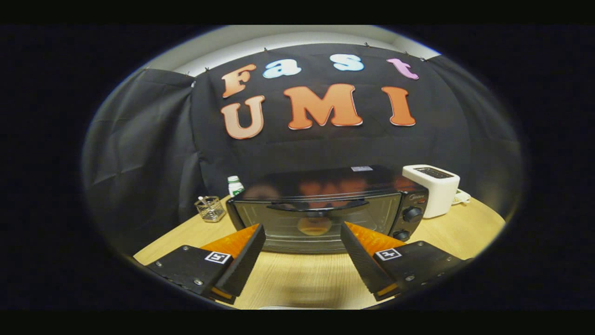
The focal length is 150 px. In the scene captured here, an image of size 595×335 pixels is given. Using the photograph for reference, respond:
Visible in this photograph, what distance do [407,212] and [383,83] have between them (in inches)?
28.84

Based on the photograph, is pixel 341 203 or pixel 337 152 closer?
pixel 341 203

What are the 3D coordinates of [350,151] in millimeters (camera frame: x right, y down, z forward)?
(235, -124, 708)

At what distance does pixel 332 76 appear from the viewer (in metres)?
0.599

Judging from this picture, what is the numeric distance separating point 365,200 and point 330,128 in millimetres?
553

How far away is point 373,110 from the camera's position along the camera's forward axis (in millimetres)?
620

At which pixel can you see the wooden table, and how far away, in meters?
(307,279), 0.220 meters

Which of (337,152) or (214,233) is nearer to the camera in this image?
(214,233)

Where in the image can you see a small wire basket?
(210, 208)

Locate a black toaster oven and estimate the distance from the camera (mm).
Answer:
(325, 207), 224 mm

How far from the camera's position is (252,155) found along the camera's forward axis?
0.808 metres

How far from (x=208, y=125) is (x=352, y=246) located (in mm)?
1022

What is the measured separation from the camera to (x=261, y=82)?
2.181ft

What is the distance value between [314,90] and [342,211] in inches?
26.58

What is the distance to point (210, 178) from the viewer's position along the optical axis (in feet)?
2.899

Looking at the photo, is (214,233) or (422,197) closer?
(422,197)

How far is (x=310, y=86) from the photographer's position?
0.637 meters

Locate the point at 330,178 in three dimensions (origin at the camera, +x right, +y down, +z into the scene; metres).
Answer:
(0.066, 0.014, 0.349)

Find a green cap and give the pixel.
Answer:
(235,184)

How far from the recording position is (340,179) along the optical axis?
337 mm

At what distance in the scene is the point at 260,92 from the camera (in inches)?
27.03

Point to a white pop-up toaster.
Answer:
(433,188)
